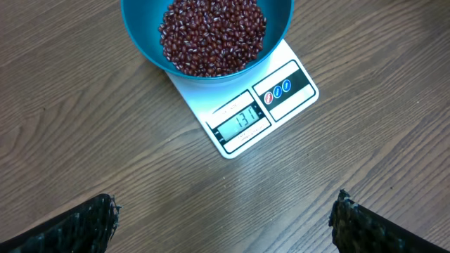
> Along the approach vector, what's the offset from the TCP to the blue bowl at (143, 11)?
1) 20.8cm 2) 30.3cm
1
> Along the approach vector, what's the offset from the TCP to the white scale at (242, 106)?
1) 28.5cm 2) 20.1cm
2
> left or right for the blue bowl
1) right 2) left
2
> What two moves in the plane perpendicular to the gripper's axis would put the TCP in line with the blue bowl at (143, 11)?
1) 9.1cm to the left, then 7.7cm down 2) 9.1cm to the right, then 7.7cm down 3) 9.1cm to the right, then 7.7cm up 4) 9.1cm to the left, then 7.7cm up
4
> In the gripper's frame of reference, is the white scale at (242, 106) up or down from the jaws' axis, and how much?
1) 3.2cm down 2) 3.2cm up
1
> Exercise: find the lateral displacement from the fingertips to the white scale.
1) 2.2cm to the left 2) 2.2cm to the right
2
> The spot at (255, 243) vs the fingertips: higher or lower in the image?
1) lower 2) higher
1
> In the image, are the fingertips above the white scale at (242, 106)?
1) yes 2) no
2
